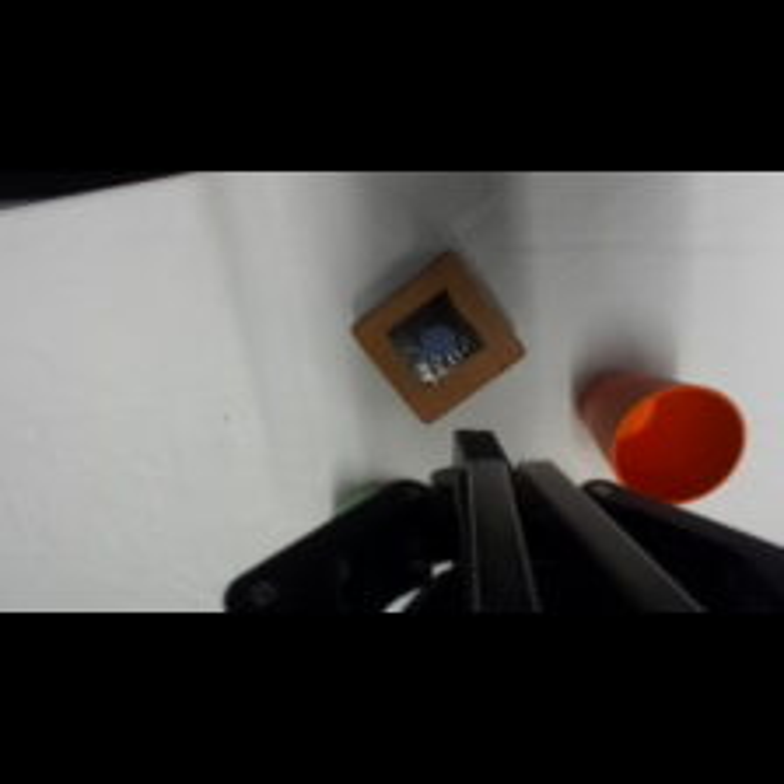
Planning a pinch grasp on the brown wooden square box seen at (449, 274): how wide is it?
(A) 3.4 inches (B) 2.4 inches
A
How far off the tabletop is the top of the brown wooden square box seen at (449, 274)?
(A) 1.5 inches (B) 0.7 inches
A
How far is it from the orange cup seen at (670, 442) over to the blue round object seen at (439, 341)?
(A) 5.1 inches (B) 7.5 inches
B
